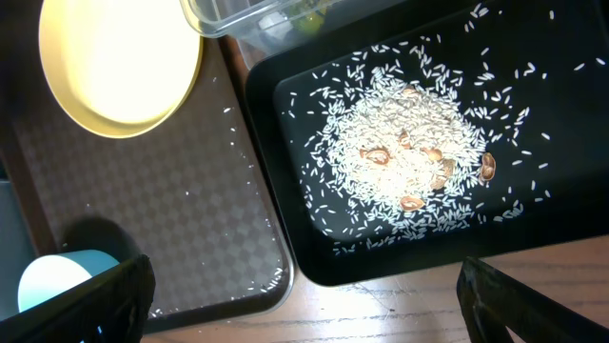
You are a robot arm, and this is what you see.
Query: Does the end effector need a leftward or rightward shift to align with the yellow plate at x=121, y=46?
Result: left
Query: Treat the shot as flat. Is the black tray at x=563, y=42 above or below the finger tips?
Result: above
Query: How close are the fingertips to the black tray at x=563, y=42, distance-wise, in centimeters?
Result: 25.8 centimeters
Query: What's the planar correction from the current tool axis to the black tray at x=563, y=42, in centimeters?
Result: 18.7 centimeters right, then 6.3 centimeters up
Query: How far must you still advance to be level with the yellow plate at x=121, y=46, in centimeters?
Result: 25.7 centimeters
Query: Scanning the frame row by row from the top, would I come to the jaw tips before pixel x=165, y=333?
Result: yes
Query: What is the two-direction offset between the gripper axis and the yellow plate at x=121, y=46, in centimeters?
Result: 18.3 centimeters left, then 5.7 centimeters up
